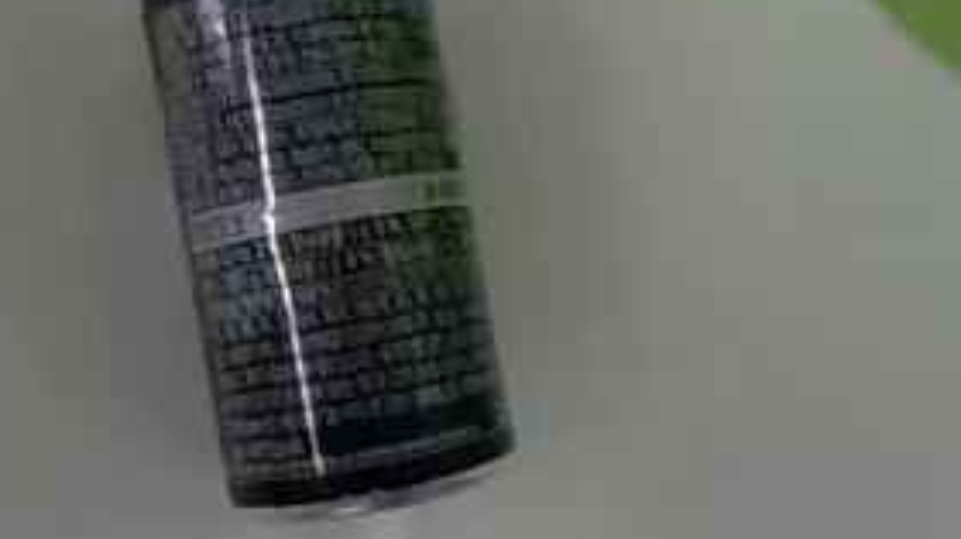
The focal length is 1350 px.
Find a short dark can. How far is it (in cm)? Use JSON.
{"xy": [338, 290], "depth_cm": 22.1}
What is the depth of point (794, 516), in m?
0.288
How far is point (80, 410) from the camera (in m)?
0.253
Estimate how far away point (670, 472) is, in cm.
28.2
